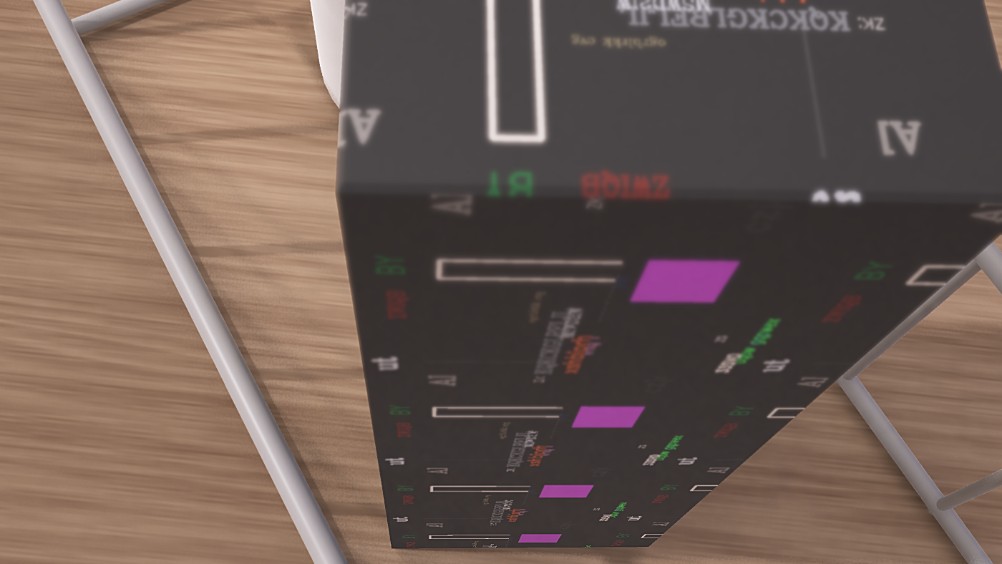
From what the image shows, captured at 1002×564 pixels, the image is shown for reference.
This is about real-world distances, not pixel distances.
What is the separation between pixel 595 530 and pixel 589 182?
0.187 meters

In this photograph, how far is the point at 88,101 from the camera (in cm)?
24.3

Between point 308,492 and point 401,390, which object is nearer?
point 401,390

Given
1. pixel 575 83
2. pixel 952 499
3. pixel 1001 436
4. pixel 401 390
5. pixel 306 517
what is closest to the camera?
pixel 575 83

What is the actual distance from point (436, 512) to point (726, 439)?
0.278 feet

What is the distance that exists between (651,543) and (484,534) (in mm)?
51

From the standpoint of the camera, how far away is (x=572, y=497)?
0.243 metres

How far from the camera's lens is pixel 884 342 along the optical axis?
29.6cm

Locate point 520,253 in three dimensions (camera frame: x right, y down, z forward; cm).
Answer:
(0.2, -0.3, 12.2)

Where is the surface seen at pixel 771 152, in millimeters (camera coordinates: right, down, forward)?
(29, -14, 112)

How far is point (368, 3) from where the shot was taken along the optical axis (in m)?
0.116

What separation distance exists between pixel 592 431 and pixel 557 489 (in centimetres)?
4.7

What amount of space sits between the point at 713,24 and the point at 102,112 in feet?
0.554

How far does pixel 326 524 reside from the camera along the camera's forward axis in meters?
0.209

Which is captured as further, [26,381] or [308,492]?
[26,381]

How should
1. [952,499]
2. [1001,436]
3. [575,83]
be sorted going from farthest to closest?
[1001,436]
[952,499]
[575,83]

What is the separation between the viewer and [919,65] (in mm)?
118

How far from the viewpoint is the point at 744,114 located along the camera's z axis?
0.114 m

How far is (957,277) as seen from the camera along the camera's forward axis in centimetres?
25.5

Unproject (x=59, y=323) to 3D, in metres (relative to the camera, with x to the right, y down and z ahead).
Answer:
(-0.134, 0.013, 0.321)

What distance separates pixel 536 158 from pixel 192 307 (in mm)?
135

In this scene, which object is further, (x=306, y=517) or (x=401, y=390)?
(x=306, y=517)

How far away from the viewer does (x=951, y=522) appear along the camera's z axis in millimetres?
308
